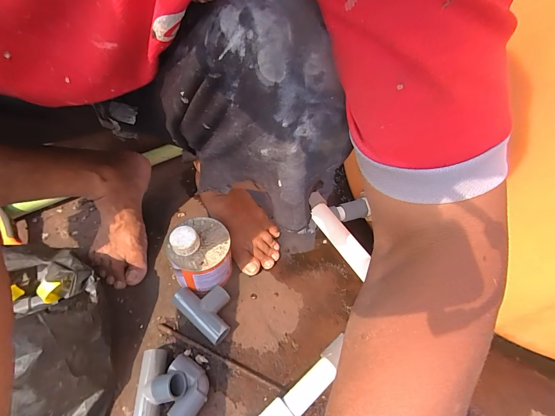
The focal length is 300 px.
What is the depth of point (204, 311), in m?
0.470
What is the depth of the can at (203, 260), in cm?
49.7
